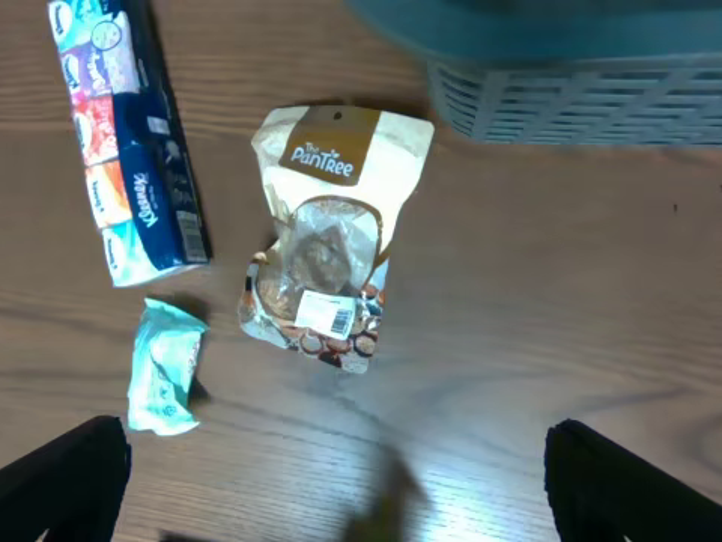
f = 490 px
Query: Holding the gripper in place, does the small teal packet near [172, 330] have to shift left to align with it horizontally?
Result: nope
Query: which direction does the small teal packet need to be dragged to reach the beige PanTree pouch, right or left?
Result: right
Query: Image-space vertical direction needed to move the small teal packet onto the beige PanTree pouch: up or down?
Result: up
